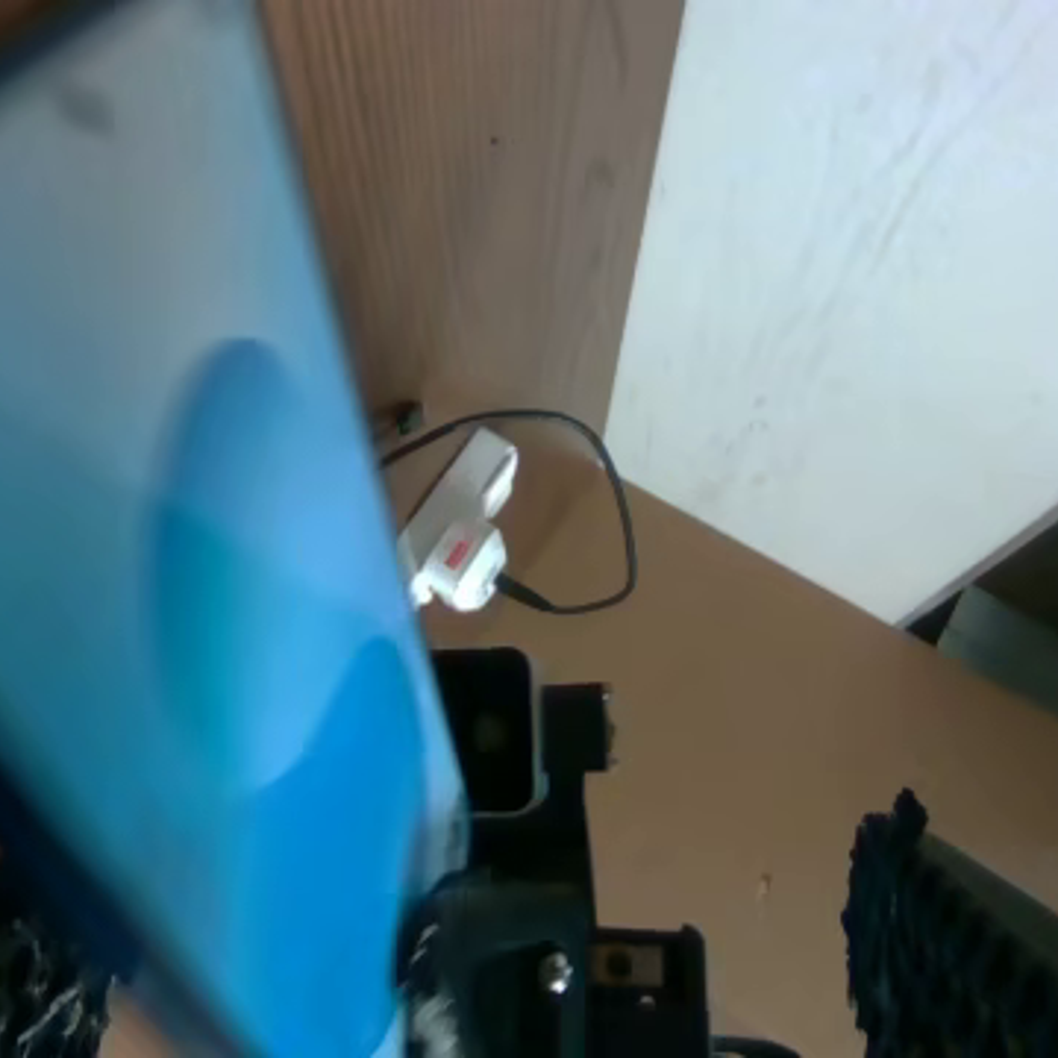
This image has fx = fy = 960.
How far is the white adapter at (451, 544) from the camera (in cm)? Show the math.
Actual size ≈ 9.8 cm
Edges: (444, 605), (463, 447)
Size in the image = √((463 − 444)² + (605 − 447)²) = 159 px
Depth = focal length × actual size / size in the image = 960 × 9.8 / 159 = 59.2 cm
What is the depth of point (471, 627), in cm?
94.5
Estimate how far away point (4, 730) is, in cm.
6.4
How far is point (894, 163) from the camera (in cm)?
52.6
